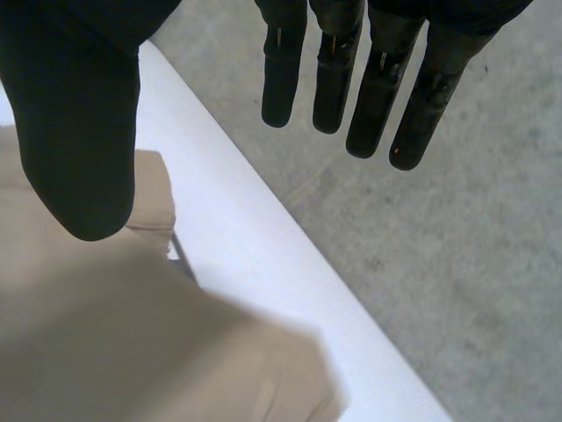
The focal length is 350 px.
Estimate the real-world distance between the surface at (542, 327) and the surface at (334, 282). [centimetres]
33.2 centimetres
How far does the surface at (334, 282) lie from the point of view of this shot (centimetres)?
63.8 centimetres
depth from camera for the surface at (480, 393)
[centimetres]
57.9 centimetres
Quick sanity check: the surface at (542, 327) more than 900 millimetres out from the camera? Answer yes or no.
no
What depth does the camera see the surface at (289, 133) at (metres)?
0.719 metres
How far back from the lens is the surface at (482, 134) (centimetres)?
56.6 centimetres
